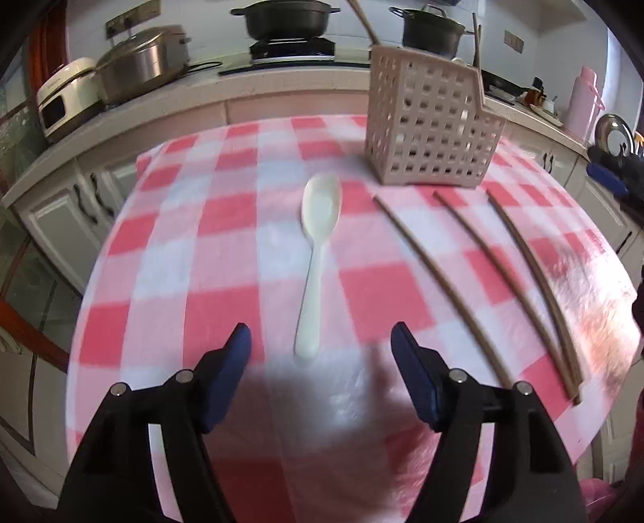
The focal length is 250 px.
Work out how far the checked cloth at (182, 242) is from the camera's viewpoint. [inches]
7.7 in
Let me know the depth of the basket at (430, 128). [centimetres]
19.8 cm
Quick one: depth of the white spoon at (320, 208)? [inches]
8.6 in
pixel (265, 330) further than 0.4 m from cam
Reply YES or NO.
NO
